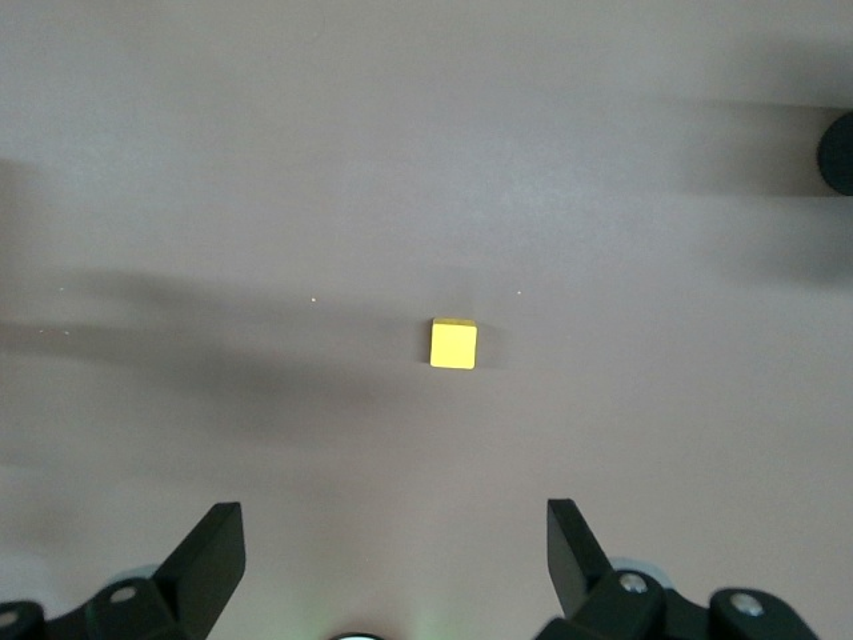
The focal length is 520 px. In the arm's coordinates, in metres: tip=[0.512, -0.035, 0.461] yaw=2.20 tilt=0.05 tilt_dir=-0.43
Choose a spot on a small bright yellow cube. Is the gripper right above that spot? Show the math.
Small bright yellow cube: pixel (455, 334)
Where the gripper would land: (434, 321)
Gap right in the image ≈ 0.023 m
Gap up in the image ≈ -0.013 m
Image right, in the arm's axes = (cos(yaw), sin(yaw)) = (cos(2.20), sin(2.20)) = (-0.589, 0.808)
Image up, in the arm's axes = (-sin(yaw), cos(yaw)) = (-0.808, -0.589)
Move = gap right · image right + gap up · image up = 0.023 · (-0.589, 0.808) + (-0.013) · (-0.808, -0.589) = (-0.003, 0.026) m
Target = tip + move = (0.512, -0.035) + (-0.003, 0.026) = (0.509, -0.009) m
Length of the move = √((-0.003)² + 0.026²) = 0.026 m
Lined up (within 0.02 m)? 0.026 ≥ 0.02, so no
